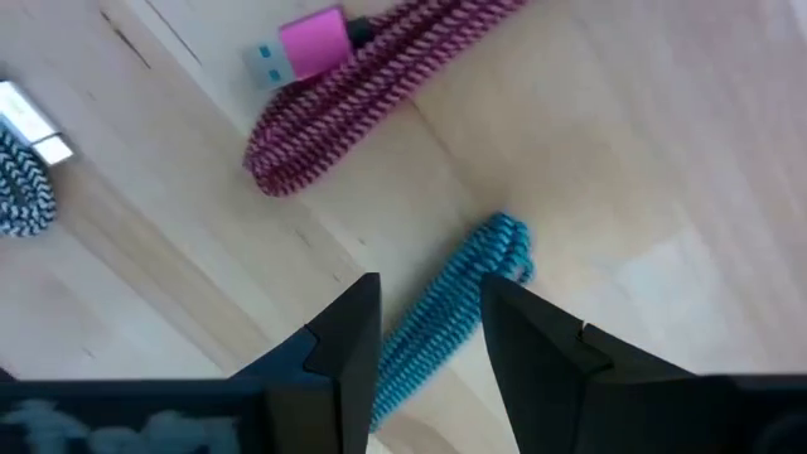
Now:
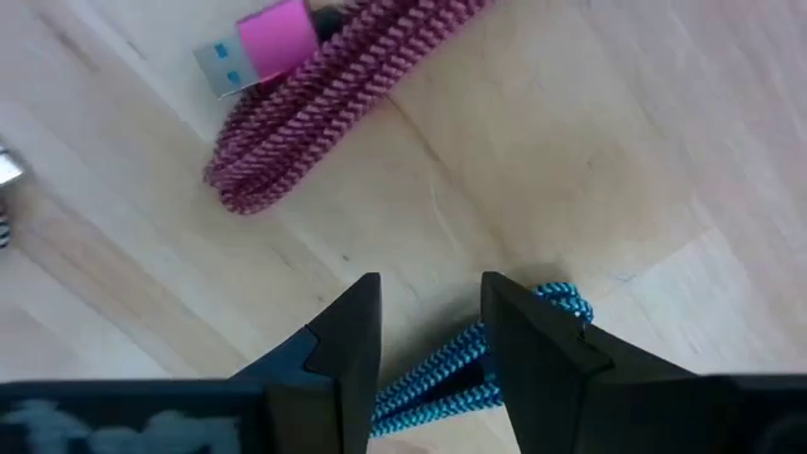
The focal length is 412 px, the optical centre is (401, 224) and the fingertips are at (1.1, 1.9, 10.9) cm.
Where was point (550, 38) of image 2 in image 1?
[553, 51]
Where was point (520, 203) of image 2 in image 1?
[519, 195]
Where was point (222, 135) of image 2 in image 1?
[259, 126]
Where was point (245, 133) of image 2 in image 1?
[281, 124]
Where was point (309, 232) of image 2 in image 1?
[331, 217]
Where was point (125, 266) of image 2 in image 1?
[158, 242]
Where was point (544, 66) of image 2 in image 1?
[546, 76]
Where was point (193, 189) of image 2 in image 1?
[228, 174]
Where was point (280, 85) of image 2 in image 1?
[315, 84]
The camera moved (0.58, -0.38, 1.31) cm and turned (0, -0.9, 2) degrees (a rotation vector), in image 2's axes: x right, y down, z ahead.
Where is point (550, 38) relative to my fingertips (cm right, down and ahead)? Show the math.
Same point in image 1: (553, 51)
Lens distortion: small
With the camera's turn undone = (553, 51) rotated by (0, 0.9, -2) degrees = (554, 45)
Disparity in y = 45 - 38 = 7 px, too small to triangulate
Depth by eye ≈ 9.3 cm
Right of the camera = (x - centre x) · depth / focal length = (550 - 401) · 9.3 / 412 = 3.4 cm
Down from the camera = (y - centre y) · depth / focal length = (38 - 224) · 9.3 / 412 = -4.2 cm
From the fingertips = (right, down, depth) - fingertips = (3.4, -4.2, 9.3) - (1.1, 1.9, 10.9) = (2.3, -6.1, -1.6) cm
Between the fingers? no
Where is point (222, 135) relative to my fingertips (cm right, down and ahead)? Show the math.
Same point in image 1: (259, 126)
Lens distortion: small
With the camera's turn undone = (259, 126) rotated by (0, 0.9, -2) degrees = (263, 131)
Disparity in x = 263 - 222 = 41 px
Pixels from centre = 263 - 401 = -138 px
Depth = (focal length · move right - pixels from centre · move ahead) / disparity = (412 · 0.58 - (-138) · 1.31) / 41 = (238.96 - (-180.78)) / 41 = 419.74 / 41 = 10.2 cm
Right of the camera = (x - centre x) · depth / focal length = (222 - 401) · 10.2 / 412 = -4.4 cm
Down from the camera = (y - centre y) · depth / focal length = (135 - 224) · 10.2 / 412 = -2.2 cm
From the fingertips = (right, down, depth) - fingertips = (-4.4, -2.2, 10.2) - (1.1, 1.9, 10.9) = (-5.5, -4.1, -0.7) cm
Between the fingers? no
